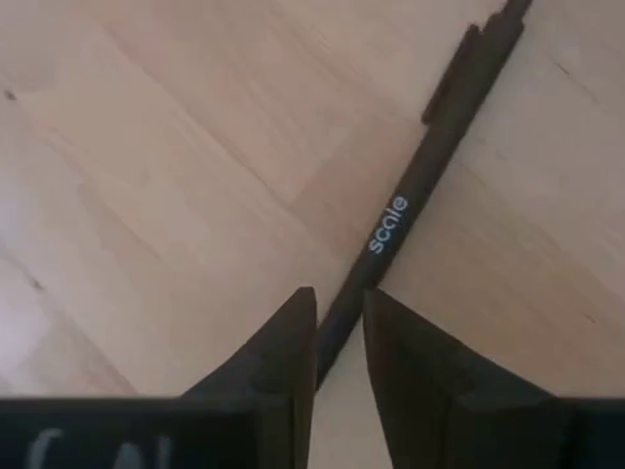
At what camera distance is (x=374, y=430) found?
0.14 meters

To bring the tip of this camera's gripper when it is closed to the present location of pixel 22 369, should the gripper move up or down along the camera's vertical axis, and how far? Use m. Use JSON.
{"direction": "down", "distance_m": 0.039}

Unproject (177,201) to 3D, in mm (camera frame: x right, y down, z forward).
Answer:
(-48, -12, 151)

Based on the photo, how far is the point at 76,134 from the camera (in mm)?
159

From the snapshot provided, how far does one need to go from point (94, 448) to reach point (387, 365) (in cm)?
6.0

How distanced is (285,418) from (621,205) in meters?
0.12

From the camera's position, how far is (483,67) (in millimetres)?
119

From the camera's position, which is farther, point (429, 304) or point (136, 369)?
point (136, 369)

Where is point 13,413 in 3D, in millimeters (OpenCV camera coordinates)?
(-24, 14, 33)

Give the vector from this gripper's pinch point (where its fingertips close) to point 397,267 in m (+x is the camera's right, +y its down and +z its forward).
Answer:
(0.017, -0.008, 0.025)

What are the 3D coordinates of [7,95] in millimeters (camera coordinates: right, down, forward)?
(-122, -55, 165)

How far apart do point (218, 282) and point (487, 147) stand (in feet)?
0.32

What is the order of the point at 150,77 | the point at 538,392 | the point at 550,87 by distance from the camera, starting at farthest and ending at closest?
the point at 150,77 > the point at 550,87 > the point at 538,392

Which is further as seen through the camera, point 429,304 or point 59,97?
point 59,97

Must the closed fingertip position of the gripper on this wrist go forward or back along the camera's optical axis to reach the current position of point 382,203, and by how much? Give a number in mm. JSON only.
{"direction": "forward", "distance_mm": 24}

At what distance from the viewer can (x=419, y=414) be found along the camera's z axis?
6.8cm

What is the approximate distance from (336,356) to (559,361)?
67 millimetres

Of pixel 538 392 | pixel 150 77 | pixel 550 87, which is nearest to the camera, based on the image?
pixel 538 392

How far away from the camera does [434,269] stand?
0.13 m

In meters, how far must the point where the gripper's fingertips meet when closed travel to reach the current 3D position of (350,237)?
0.03

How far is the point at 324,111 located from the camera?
13.5 cm

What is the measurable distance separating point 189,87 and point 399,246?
8.9cm

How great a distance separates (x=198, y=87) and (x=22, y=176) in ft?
0.28

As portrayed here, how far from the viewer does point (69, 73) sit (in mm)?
157

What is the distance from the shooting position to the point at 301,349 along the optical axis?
2.70 inches

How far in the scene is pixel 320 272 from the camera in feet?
0.46

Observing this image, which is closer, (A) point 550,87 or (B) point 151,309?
(A) point 550,87
